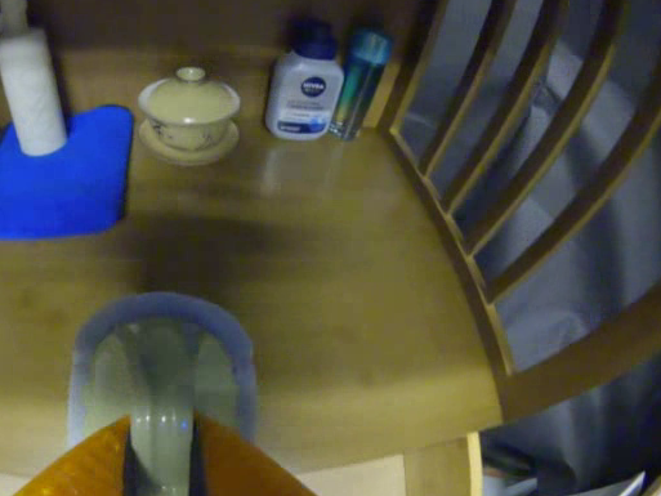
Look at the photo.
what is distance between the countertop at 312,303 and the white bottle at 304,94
Approximately 208 mm
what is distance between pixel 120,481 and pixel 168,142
Approximately 300 mm
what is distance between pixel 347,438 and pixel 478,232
Approximately 201 mm
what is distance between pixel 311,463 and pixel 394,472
Approximately 162 mm
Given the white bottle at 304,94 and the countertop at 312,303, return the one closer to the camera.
The countertop
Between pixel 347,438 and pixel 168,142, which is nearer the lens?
Pixel 347,438
